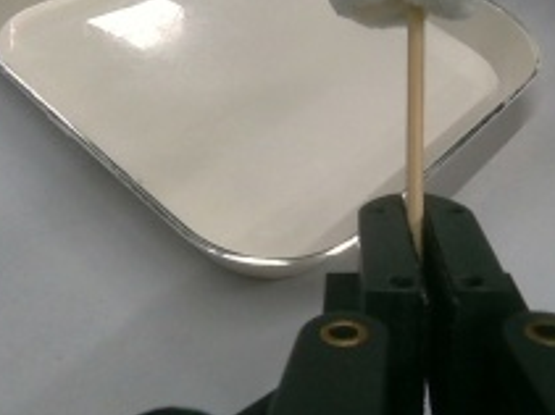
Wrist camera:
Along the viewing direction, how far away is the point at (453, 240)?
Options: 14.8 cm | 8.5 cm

8.5 cm

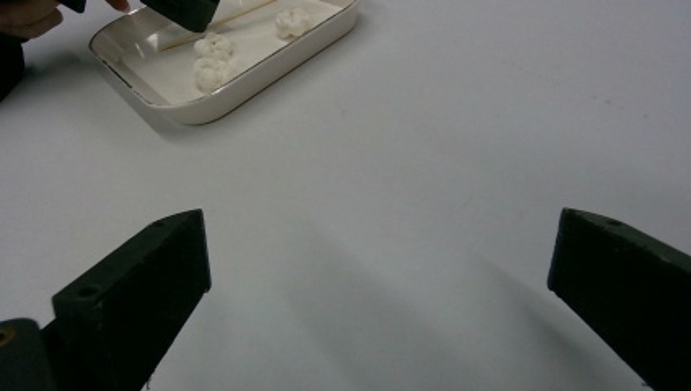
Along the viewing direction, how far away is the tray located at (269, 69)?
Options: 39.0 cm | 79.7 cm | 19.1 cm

19.1 cm

